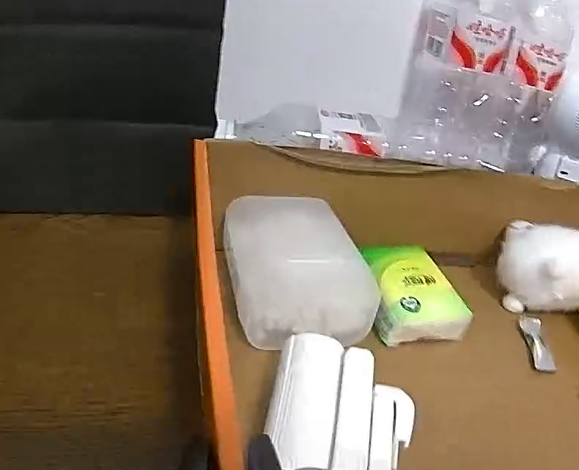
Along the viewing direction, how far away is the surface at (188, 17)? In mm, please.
285 millimetres
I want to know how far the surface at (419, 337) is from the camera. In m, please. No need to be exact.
0.27 metres
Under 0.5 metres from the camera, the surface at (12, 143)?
Yep
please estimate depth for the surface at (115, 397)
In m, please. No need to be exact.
0.22 metres
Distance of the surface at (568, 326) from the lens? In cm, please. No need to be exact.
31 centimetres
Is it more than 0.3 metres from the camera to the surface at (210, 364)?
Nope
